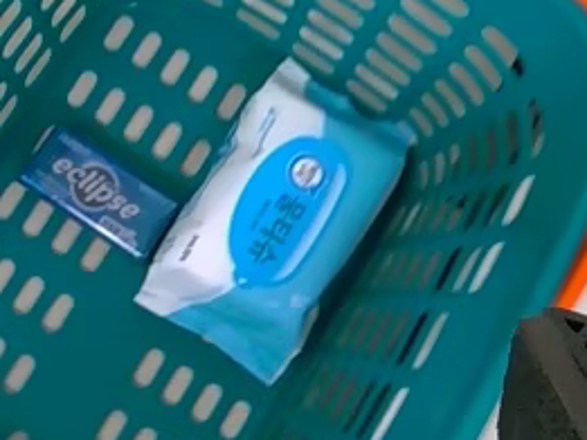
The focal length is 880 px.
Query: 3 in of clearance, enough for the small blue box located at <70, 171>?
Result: Yes
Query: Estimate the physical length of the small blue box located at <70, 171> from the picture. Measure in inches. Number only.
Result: 3.0
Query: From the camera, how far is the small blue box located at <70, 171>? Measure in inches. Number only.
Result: 17.8
